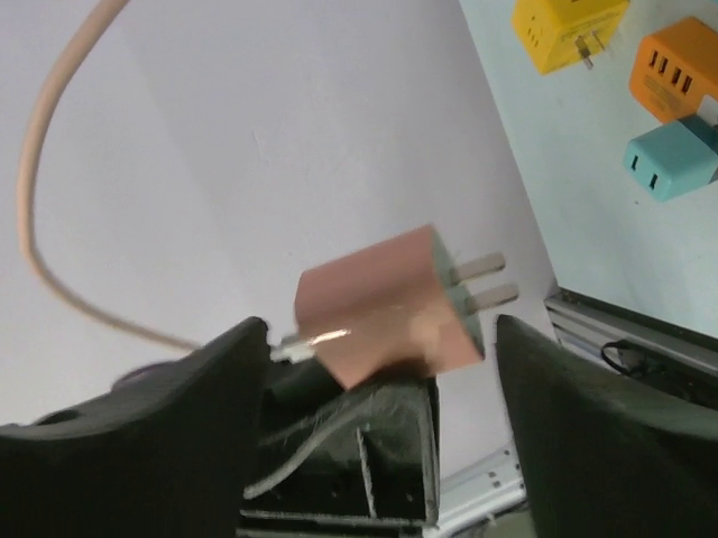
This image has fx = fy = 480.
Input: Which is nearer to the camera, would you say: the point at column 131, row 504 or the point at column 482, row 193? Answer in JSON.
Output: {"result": "point at column 131, row 504"}
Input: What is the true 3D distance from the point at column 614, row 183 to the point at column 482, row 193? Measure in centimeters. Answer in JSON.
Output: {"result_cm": 29.8}
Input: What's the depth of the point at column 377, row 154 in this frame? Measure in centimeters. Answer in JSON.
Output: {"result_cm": 73.2}
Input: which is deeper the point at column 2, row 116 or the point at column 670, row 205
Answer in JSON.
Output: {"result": "point at column 2, row 116"}
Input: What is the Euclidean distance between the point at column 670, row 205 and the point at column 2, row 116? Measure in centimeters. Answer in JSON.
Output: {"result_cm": 83.7}
